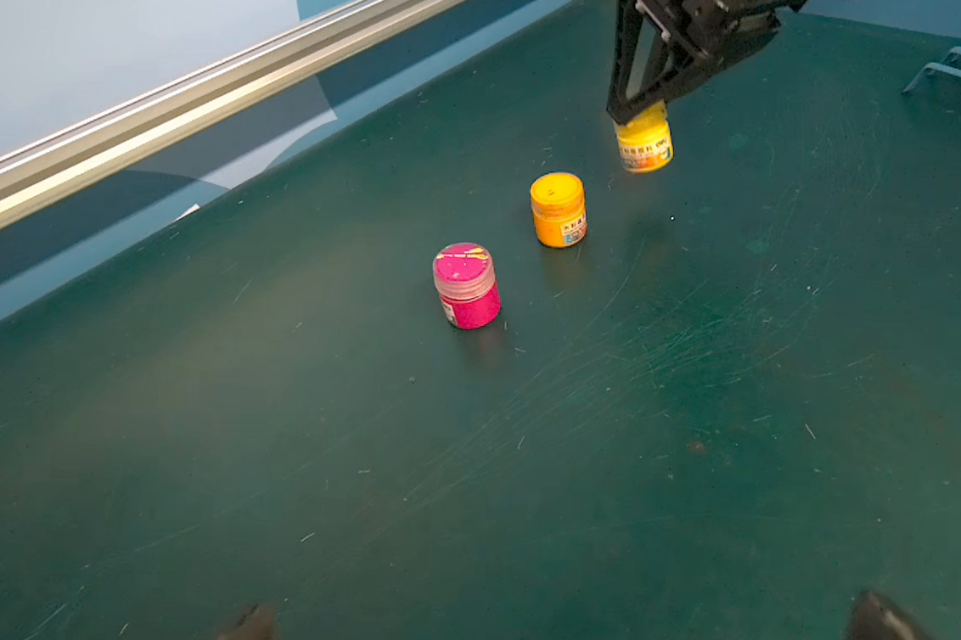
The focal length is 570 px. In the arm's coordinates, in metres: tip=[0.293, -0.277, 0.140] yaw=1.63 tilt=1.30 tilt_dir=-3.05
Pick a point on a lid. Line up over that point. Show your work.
Lid: at (558, 189)
Spot straight below the gripper: below the picture
Error right in the picture ≈ -0.008 m
Error up in the picture ≈ 0.254 m
Picture right, in the arm's axes = (cos(yaw), sin(yaw)) = (cos(1.63), sin(1.63)) = (-0.059, 0.998)
Picture up, in the arm's axes = (-sin(yaw), cos(yaw)) = (-0.998, -0.059)
Move = error right * picture right + error up * picture up = -0.008 * (-0.059, 0.998) + 0.254 * (-0.998, -0.059) = (-0.253, -0.023) m
Goal = tip + move = (0.293, -0.277) + (-0.253, -0.023) = (0.040, -0.300) m
Distance to move = sqrt((-0.253)^2 + (-0.023)^2) = 0.254 m
Lined up already (within 0.02 m)? 0.254 >= 0.02, so no
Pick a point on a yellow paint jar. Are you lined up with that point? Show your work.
Yellow paint jar: at (643, 137)
Spot straight below the gripper: below the picture
Error right in the picture ≈ 0.046 m
Error up in the picture ≈ 0.280 m
Picture right, in the arm's axes = (cos(yaw), sin(yaw)) = (cos(1.63), sin(1.63)) = (-0.059, 0.998)
Picture up, in the arm's axes = (-sin(yaw), cos(yaw)) = (-0.998, -0.059)
Move = error right * picture right + error up * picture up = 0.046 * (-0.059, 0.998) + 0.280 * (-0.998, -0.059) = (-0.282, 0.029) m
Goal = tip + move = (0.293, -0.277) + (-0.282, 0.029) = (0.011, -0.248) m
Distance to move = sqrt((-0.282)^2 + 0.029^2) = 0.283 m
Lined up (within 0.02 m)? 0.283 >= 0.02, so no
